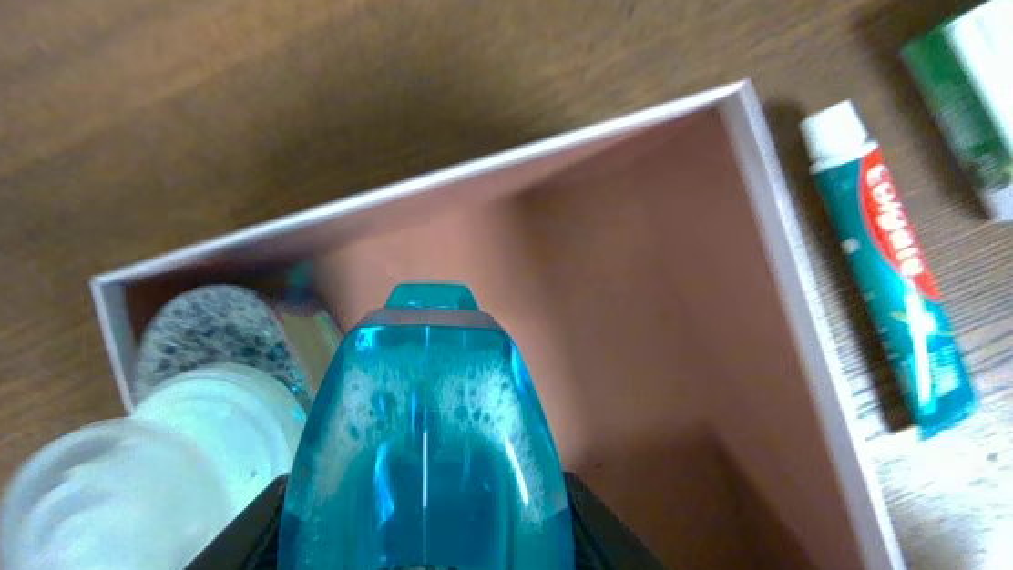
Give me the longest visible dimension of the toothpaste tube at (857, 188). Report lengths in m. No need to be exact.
about 0.14 m
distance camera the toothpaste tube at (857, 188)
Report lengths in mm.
about 236 mm
